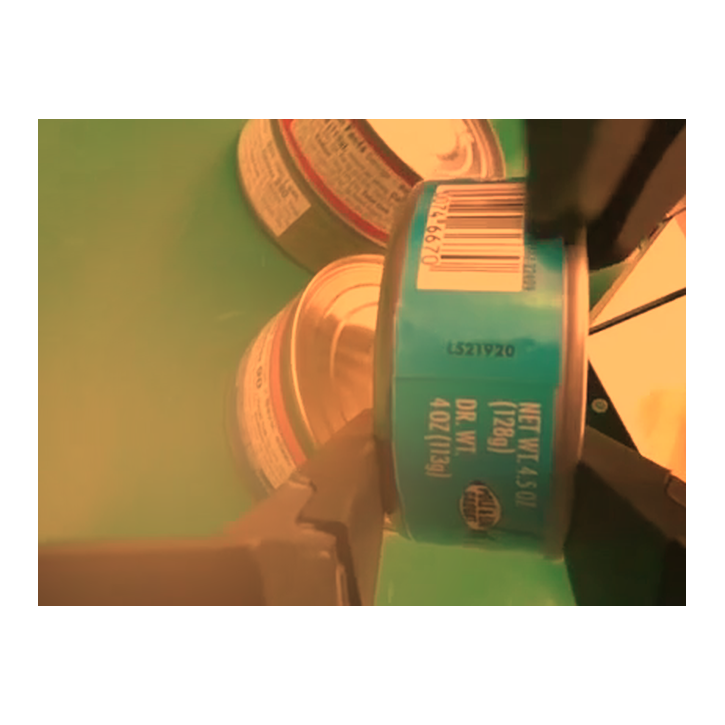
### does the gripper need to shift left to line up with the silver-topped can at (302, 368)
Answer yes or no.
Yes.

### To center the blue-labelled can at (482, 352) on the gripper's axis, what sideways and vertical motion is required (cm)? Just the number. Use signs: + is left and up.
-0.1, 2.7

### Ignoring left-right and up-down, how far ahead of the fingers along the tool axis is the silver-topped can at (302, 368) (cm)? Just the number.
1.6

